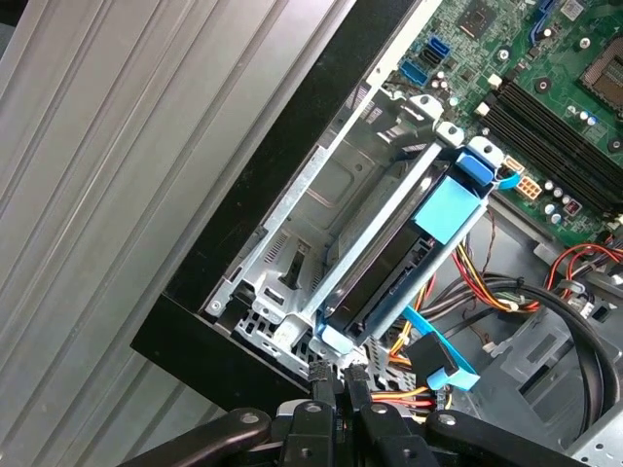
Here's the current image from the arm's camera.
- Need depth of the surface at 515,368 from the camera.
- 30.4 cm.
- Distance of the surface at 194,95 from the lens?
- 33.8 cm.
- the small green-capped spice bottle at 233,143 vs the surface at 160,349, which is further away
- I can't tell, because I don't see any small green-capped spice bottle.
